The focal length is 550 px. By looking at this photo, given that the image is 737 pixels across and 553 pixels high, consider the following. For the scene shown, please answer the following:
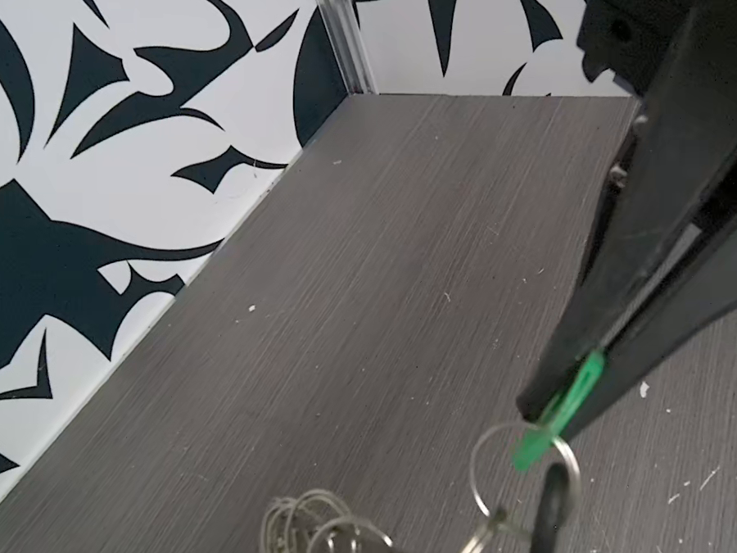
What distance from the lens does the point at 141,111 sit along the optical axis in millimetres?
633

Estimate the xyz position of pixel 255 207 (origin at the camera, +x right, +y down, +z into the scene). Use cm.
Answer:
(-14.1, -8.0, 73.5)

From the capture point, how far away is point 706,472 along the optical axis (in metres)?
0.331

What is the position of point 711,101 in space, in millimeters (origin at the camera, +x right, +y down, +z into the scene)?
(60, -28, 93)

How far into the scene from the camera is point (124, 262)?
0.631 meters

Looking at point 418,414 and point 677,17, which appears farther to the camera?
point 418,414

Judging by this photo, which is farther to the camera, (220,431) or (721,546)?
(220,431)

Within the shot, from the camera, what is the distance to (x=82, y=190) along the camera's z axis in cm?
59.1

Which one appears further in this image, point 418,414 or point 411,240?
point 411,240

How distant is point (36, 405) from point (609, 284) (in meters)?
0.611

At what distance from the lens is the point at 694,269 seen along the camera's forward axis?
0.092m

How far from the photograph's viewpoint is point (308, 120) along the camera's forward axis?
2.744 feet

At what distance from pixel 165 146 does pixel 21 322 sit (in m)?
0.230

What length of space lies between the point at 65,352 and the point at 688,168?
61.8cm

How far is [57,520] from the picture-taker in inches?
18.97

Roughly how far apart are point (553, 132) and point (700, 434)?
1.260 feet

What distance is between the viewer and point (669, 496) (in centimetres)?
32.9

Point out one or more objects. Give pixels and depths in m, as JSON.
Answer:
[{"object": "green key", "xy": [571, 394], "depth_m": 0.099}]
